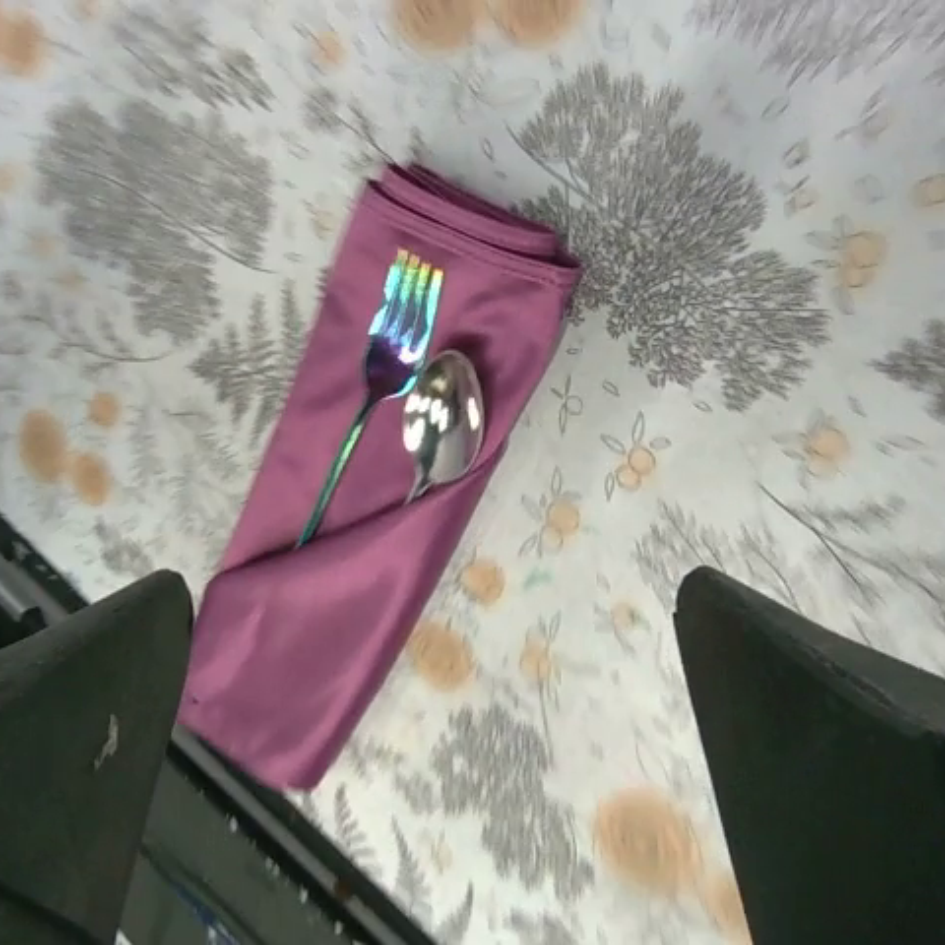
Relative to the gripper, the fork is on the left.
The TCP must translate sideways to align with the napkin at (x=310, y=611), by 5.2 centimeters to the left.
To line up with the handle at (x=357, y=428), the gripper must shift left.
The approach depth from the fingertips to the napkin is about 10.5 centimeters.
